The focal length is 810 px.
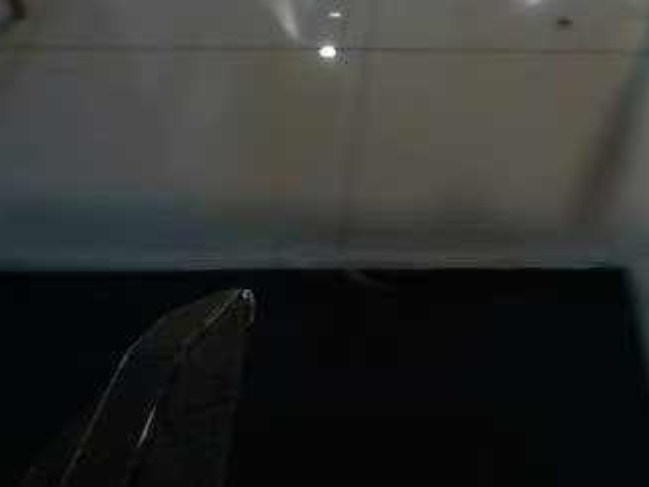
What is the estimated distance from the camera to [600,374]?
0.859 m

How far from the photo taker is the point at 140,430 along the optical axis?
80 mm

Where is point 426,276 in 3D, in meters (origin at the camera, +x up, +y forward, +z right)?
(-0.038, 0.967, 0.122)

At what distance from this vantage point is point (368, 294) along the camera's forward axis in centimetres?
96.4

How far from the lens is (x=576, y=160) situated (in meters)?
1.055

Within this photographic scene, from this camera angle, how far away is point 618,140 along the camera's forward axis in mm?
1067

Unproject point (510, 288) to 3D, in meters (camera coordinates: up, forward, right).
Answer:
(-0.052, 0.940, 0.218)

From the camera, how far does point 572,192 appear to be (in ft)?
3.345

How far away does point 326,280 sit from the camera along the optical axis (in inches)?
38.79

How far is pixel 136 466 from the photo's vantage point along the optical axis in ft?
0.251

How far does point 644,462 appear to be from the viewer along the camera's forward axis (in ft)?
2.613

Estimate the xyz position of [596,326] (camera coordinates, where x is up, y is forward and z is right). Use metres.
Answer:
(-0.093, 0.895, 0.306)
